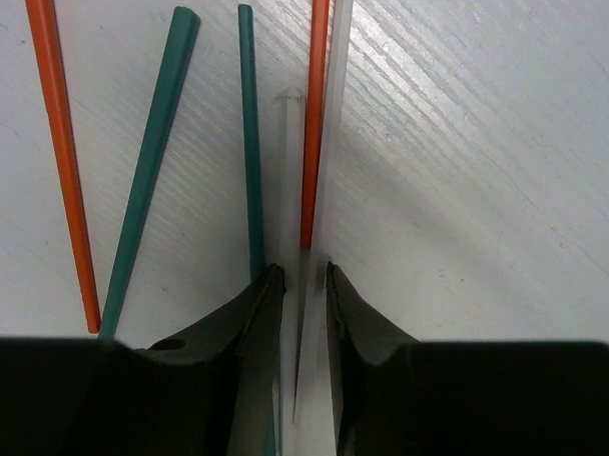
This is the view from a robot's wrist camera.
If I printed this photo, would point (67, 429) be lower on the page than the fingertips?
Yes.
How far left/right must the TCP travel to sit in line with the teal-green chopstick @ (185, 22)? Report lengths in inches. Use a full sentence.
Laterally, the teal-green chopstick @ (185, 22) lies away from the gripper tips by 1.4 inches to the left.
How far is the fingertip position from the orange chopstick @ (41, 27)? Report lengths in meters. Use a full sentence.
The separation between the fingertips and the orange chopstick @ (41, 27) measures 0.116 meters.
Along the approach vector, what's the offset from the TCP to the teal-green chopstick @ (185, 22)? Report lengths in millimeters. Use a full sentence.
For the fingertips to be even with the teal-green chopstick @ (185, 22), the arm must advance 43 millimeters.
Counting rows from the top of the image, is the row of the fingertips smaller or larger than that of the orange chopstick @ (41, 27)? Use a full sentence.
The row number is larger for the fingertips.
